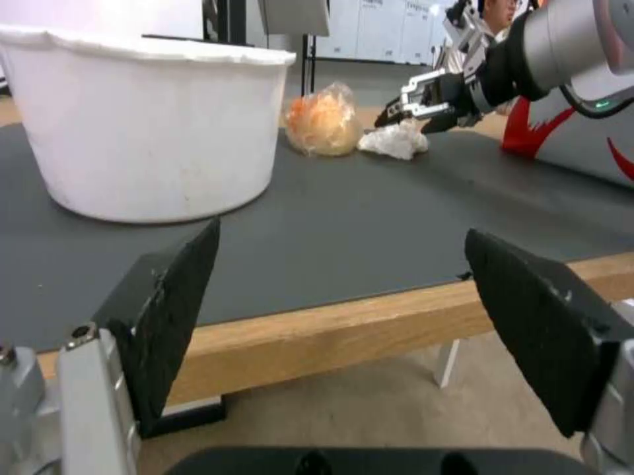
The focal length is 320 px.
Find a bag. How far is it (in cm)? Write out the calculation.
Position in the image: (323, 122)
Edge pixels: (286, 134), (356, 114)
Size in pixels = √((356 - 286)² + (134 - 114)²) = 73 px
Real size ≈ 9.3 cm
Distance from the camera = focal length × real size / size in pixels = 320 × 9.3 / 73 = 40.8 cm
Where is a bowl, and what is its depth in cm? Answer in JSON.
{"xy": [145, 125], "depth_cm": 19.3}
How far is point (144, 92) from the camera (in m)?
0.18
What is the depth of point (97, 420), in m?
0.06
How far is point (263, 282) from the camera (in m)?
0.19
